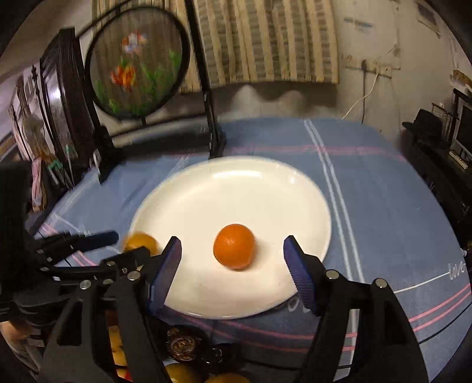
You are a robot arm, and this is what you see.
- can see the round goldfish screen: True.
